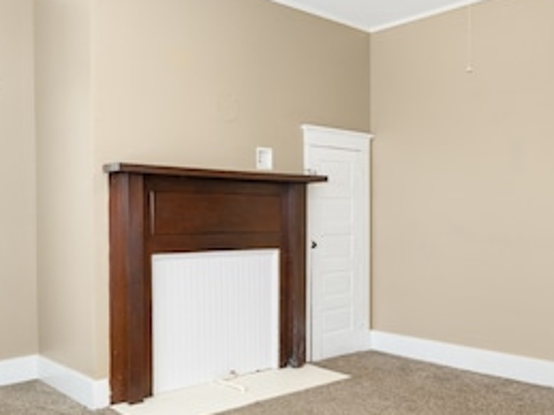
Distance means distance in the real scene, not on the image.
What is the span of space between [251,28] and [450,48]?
5.23ft

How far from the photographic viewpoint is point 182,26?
447 cm

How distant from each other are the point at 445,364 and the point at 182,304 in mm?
2154

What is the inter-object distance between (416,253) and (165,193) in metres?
2.21

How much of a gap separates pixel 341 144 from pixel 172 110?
162cm

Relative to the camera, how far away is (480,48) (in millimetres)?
4760

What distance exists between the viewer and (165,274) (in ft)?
14.1

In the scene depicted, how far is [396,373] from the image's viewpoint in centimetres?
468

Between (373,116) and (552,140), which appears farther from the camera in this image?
(373,116)

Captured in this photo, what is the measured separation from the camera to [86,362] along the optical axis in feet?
13.4

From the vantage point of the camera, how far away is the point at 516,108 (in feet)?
14.8

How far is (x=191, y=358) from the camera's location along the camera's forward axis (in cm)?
439

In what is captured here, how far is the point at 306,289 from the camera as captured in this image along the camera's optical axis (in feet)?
16.6

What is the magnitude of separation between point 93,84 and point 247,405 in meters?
2.23

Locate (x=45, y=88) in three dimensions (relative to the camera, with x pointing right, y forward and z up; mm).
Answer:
(-1622, 4639, 839)

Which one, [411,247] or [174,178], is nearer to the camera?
[174,178]

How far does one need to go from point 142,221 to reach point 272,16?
6.57ft

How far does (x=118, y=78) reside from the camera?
4.15 m

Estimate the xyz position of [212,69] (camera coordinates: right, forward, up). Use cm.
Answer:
(-45, 462, 99)

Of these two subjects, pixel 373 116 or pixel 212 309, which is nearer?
pixel 212 309

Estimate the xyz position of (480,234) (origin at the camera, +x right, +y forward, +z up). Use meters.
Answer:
(1.59, 4.74, -0.21)
